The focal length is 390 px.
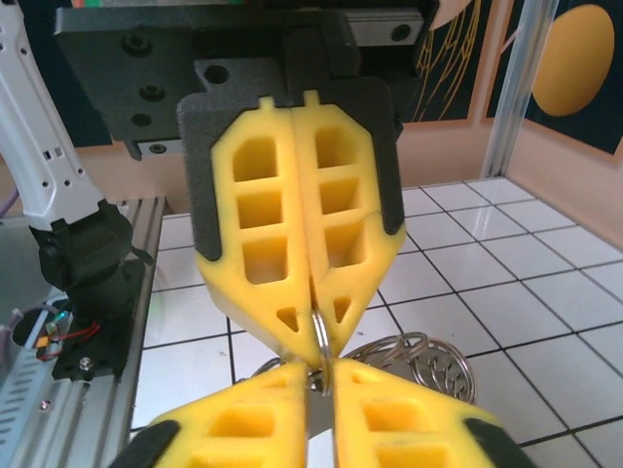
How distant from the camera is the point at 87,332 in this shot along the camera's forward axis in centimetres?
44.0

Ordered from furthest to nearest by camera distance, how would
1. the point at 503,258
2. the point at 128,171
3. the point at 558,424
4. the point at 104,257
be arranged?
the point at 128,171, the point at 503,258, the point at 104,257, the point at 558,424

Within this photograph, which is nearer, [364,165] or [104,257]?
[364,165]

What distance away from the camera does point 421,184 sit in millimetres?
863

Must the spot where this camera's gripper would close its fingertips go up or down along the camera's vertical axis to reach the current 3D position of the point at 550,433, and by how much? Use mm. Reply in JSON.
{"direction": "down", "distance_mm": 146}

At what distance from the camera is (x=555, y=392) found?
389mm

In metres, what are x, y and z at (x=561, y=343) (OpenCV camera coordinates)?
(0.290, 0.122, 0.442)

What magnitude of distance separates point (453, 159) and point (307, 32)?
0.823m

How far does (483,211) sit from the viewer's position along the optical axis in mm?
701

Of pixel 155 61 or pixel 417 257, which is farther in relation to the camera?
pixel 417 257

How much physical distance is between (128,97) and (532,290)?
55.4 centimetres

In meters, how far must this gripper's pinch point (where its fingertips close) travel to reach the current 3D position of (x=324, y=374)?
0.002

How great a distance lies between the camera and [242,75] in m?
0.096

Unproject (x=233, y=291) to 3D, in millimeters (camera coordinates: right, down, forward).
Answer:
(-18, 12, 88)

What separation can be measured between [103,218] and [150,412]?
0.207 metres

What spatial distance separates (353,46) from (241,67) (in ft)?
0.101

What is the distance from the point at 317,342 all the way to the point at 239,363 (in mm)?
355

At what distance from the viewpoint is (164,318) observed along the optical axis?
478 millimetres

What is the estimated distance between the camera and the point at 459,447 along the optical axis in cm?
5.6

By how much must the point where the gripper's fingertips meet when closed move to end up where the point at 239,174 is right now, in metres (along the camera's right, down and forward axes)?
(-0.020, -0.050, 0.002)

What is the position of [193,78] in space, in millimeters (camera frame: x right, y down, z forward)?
(-32, -44, 105)

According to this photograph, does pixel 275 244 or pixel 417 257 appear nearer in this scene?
pixel 275 244

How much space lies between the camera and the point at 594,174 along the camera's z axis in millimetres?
663

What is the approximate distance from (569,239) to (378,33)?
2.112 feet

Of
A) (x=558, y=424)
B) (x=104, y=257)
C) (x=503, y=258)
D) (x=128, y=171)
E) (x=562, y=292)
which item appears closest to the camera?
(x=558, y=424)

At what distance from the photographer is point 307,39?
0.329 ft

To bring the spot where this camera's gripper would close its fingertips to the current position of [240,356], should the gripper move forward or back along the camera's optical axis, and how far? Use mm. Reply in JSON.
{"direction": "forward", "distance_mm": 335}
